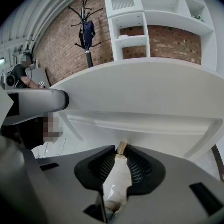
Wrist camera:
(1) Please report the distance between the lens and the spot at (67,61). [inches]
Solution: around 38.8 in
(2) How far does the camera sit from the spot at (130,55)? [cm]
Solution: around 63.8 cm
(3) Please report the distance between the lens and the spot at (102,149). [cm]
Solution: around 8.8 cm
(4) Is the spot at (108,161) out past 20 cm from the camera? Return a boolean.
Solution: false
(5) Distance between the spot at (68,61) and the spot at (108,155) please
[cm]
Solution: around 158.3 cm
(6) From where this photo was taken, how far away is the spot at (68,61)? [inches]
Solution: around 38.5 in
